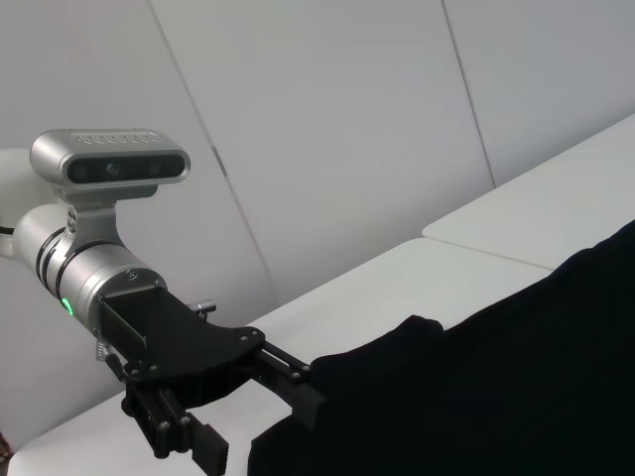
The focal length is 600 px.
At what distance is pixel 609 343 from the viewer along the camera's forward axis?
476 mm

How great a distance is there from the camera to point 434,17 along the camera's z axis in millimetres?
875

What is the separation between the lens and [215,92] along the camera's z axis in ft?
2.612

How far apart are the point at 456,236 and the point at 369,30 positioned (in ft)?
1.031

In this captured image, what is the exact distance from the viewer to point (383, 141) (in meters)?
0.892

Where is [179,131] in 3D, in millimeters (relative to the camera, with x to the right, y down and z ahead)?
(-189, -142, 791)

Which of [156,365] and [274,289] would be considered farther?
[274,289]

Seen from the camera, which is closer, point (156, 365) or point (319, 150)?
point (156, 365)

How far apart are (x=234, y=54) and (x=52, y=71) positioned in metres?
0.223

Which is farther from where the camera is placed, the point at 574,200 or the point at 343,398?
the point at 574,200

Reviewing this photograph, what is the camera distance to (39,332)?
0.760m

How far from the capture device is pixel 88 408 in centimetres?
80.1

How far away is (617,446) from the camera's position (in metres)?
0.380

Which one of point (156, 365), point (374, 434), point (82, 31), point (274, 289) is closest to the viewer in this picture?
point (156, 365)

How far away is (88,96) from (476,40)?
1.824 feet

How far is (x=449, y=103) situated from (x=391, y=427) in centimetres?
58.2

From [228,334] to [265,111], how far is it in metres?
0.520

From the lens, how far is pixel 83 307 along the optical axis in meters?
0.383

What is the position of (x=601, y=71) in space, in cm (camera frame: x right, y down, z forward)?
(45.6, -27.5, 99.4)

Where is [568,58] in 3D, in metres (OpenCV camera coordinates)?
(0.390, -0.290, 0.967)

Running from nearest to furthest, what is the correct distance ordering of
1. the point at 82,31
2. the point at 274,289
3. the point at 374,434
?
the point at 374,434, the point at 82,31, the point at 274,289

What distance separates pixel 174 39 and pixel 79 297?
478 millimetres

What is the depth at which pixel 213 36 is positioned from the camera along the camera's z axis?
2.559 feet
